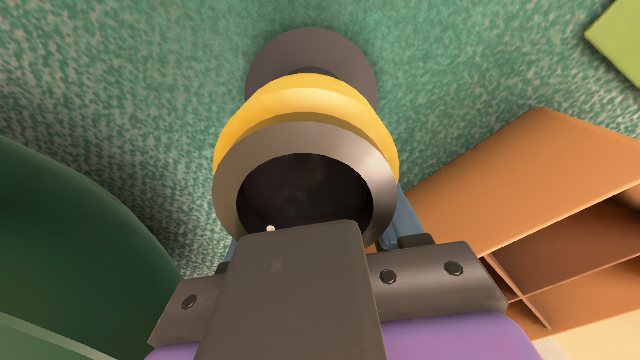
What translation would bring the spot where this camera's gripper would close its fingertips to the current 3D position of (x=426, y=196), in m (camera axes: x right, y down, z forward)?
(0.093, 0.017, 0.045)

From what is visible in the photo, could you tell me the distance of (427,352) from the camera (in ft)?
0.16

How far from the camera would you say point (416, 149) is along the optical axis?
0.666 feet

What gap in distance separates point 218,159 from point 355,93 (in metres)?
0.06

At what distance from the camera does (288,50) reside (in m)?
0.15

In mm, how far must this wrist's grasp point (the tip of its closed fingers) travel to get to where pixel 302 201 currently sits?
76

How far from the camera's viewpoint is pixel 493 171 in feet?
0.56

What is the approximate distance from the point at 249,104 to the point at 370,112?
38 millimetres

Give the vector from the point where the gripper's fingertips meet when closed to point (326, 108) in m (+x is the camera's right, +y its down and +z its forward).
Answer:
(0.000, -0.020, -0.089)

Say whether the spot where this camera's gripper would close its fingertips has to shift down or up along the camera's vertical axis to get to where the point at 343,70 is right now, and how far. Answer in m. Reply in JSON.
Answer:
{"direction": "up", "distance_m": 0.074}

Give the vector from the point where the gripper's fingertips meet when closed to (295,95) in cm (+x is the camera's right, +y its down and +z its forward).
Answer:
(-0.9, -2.4, -9.0)

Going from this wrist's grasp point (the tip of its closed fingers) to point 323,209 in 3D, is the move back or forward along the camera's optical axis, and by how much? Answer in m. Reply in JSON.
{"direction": "back", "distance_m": 0.072}

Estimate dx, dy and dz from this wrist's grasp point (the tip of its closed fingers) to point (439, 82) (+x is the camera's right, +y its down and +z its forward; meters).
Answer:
(0.088, -0.072, 0.014)

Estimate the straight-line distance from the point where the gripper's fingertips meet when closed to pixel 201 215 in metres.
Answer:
0.16

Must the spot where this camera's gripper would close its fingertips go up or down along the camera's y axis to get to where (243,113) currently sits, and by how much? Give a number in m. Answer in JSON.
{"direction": "up", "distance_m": 0.019}

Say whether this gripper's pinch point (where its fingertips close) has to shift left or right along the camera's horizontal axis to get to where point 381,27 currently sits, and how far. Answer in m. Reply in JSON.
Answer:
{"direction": "right", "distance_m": 0.039}

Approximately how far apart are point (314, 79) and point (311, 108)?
1.7cm

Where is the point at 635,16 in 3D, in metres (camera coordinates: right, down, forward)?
(0.202, -0.105, 0.146)

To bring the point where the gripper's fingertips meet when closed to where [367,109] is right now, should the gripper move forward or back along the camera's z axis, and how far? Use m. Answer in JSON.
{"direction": "back", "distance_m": 0.086}

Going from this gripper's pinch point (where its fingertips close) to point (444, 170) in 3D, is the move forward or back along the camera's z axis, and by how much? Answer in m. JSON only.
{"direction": "forward", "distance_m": 0.048}
